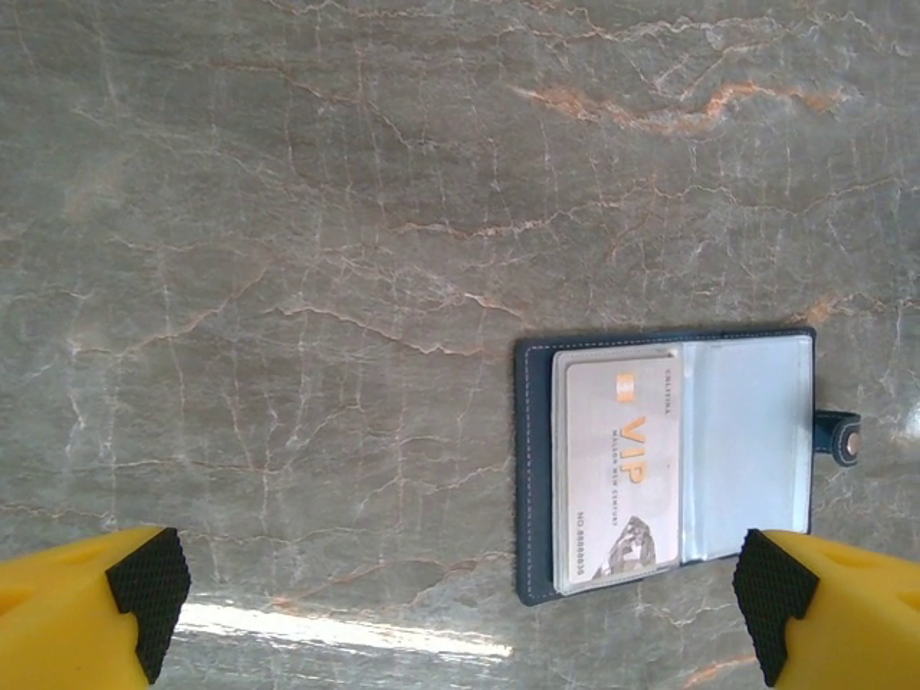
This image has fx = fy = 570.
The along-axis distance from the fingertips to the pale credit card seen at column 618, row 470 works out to 4 inches.
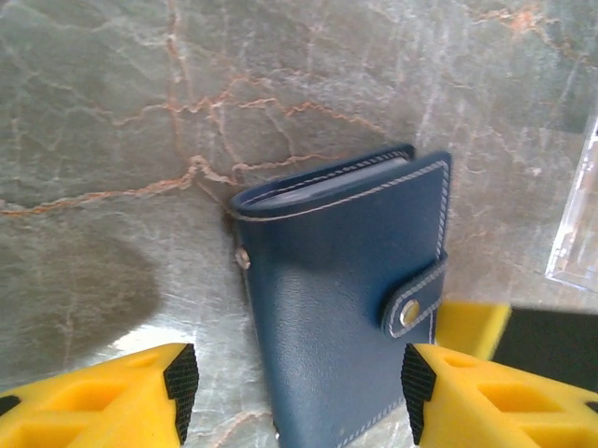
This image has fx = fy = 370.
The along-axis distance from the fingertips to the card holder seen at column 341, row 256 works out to 1 inch.
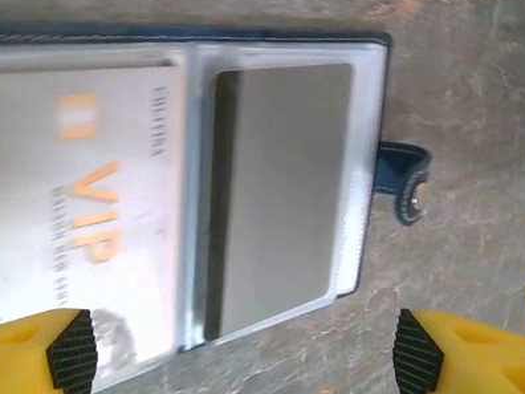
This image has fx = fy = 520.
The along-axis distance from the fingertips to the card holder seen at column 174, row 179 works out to 2 inches.
